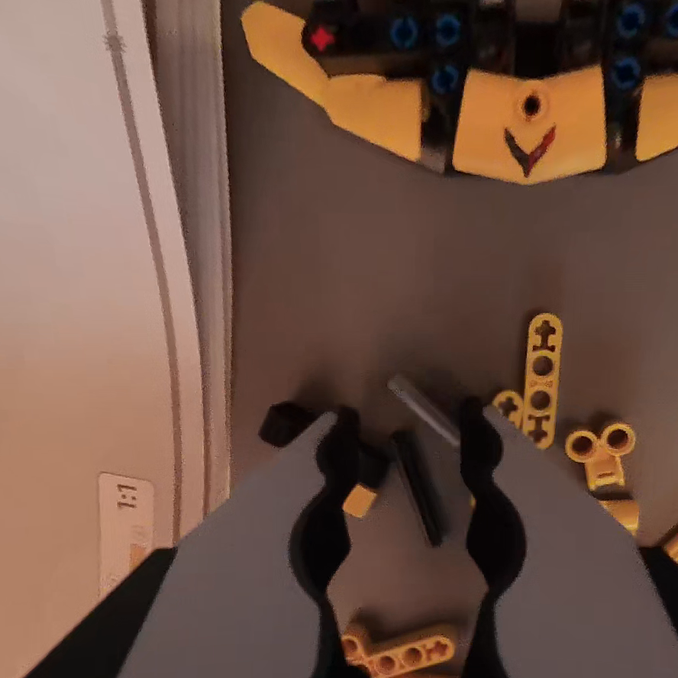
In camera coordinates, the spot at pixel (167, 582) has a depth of 9cm.
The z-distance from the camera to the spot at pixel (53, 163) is 15cm.
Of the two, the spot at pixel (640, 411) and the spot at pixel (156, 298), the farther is the spot at pixel (156, 298).
